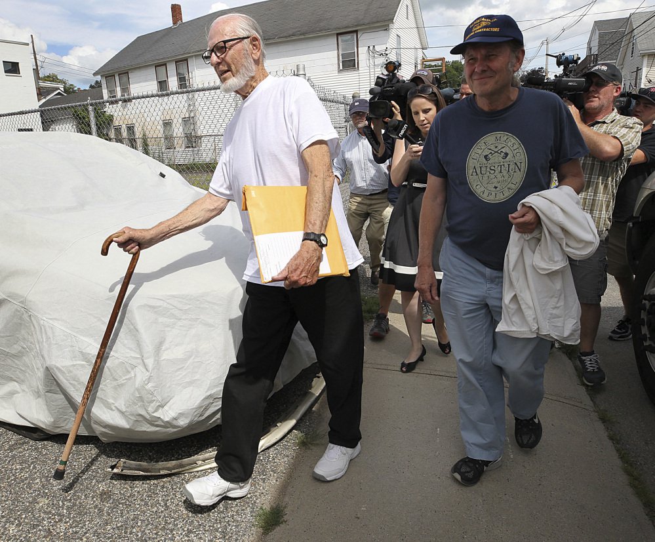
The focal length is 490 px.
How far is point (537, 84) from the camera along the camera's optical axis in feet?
9.25

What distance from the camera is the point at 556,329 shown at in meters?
2.00

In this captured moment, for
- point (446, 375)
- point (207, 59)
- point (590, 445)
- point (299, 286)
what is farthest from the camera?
point (446, 375)

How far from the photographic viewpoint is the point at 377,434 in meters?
2.70

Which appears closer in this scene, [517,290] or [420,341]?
[517,290]

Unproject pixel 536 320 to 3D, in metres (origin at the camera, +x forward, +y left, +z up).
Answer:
(1.98, -0.84, -0.20)

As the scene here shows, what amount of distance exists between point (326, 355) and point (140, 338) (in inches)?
33.0

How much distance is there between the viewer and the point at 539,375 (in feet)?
7.33

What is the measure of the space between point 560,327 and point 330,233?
1.01 m

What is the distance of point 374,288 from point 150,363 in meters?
3.35

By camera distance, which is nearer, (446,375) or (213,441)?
(213,441)

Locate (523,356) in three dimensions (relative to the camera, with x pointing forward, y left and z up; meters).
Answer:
(2.15, -0.85, -0.37)

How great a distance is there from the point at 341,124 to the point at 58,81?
75.3m

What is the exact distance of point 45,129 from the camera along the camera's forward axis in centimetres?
1460

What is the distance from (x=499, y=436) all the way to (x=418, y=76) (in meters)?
2.29

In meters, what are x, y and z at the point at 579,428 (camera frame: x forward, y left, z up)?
(2.68, -1.37, -0.85)

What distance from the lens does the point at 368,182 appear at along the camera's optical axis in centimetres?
497

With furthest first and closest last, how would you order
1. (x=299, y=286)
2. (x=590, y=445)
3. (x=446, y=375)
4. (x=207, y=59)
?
(x=446, y=375) → (x=590, y=445) → (x=207, y=59) → (x=299, y=286)

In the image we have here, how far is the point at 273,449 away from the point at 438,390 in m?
1.13

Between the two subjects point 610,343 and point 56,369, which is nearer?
point 56,369

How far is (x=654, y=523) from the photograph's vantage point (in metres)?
2.01

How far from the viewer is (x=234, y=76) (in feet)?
6.79

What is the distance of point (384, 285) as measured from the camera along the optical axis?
3.83 metres
